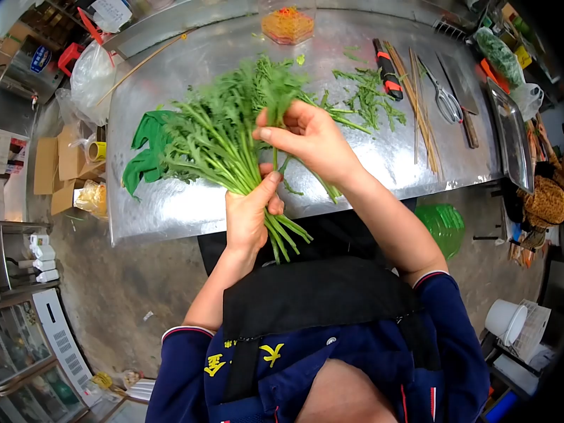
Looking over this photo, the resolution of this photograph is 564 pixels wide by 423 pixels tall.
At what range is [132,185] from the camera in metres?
0.413

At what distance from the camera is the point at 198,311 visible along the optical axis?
296mm

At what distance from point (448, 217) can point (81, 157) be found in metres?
2.157

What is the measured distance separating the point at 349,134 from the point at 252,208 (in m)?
0.286

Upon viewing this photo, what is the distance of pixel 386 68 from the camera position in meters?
0.416

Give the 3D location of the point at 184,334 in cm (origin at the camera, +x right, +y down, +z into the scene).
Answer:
(-13.0, 17.2, 24.3)

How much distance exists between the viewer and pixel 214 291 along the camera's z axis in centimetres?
29.0

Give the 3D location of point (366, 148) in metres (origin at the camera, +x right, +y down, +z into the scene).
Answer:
(0.179, -0.129, 0.415)

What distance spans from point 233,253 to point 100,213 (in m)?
0.719

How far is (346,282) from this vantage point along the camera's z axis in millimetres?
246

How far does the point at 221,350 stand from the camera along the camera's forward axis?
0.626ft

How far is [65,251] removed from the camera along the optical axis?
3.750 feet

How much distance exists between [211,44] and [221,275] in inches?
21.97

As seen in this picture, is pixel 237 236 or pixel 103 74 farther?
pixel 103 74

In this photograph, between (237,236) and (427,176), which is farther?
(427,176)

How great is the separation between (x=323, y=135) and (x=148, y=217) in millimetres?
404

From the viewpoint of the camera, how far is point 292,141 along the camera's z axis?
204 mm

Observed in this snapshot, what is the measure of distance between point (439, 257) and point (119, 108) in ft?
2.595

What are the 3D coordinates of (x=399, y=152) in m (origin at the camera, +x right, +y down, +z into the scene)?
(0.263, -0.127, 0.418)

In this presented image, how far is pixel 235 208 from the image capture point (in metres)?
0.269
